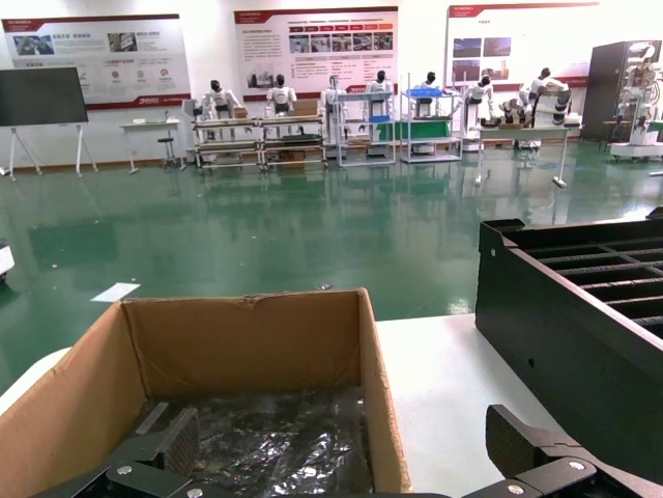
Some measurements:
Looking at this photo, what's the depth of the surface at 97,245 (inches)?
about 127.9 inches

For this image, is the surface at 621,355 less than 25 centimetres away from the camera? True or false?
false

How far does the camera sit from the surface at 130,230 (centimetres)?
about 358.0 centimetres

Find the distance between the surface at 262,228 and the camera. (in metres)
about 3.524 metres

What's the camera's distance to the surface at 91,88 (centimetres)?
about 594.8 centimetres

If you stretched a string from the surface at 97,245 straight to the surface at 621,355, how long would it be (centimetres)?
about 359.4 centimetres

